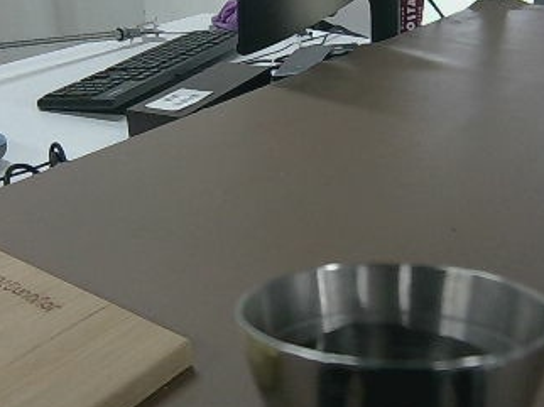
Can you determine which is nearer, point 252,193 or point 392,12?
point 252,193

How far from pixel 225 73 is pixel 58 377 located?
0.744 metres

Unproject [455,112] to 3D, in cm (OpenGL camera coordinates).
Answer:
(19.1, 9.5, -80.4)

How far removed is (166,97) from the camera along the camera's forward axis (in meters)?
1.005

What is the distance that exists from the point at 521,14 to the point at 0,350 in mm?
1015

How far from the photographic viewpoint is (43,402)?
39.5 centimetres

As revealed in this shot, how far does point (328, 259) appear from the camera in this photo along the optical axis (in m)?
0.541

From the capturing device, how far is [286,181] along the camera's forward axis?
66.1cm

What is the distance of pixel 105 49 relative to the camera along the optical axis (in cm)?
149.2

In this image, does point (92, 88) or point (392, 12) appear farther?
point (92, 88)

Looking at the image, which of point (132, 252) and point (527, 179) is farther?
point (527, 179)

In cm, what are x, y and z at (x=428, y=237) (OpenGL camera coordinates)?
(11.2, -2.4, -56.1)

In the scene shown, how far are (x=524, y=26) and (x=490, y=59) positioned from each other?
0.660ft

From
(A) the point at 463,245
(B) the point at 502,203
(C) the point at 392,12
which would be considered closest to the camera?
(A) the point at 463,245

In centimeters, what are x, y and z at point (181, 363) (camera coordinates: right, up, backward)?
(-4.8, -8.6, -43.2)

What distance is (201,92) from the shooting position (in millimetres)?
1017

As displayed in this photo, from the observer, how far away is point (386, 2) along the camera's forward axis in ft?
3.570

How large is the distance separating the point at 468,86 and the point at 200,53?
0.579 meters

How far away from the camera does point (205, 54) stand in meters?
1.326

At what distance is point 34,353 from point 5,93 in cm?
90.4

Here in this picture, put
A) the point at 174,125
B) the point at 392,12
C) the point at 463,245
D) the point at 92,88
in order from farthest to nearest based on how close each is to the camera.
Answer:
the point at 92,88 → the point at 392,12 → the point at 174,125 → the point at 463,245

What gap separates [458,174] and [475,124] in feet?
0.438

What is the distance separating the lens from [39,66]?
4.563ft
